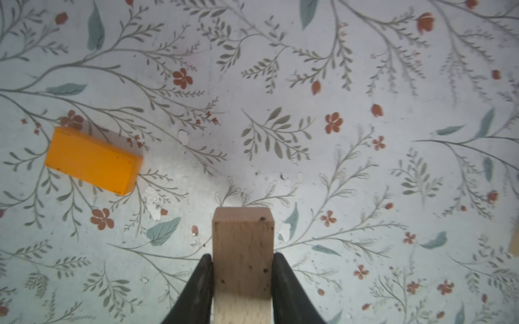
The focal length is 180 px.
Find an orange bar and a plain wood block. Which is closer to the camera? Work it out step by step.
Orange bar: pixel (92, 160), depth ~ 13.3 cm
Plain wood block: pixel (242, 252), depth ~ 8.7 cm
Depths: 8.7 < 13.3
Answer: plain wood block
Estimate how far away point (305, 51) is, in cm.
14.6
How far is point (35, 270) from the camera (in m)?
0.154
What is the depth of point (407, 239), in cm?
17.3
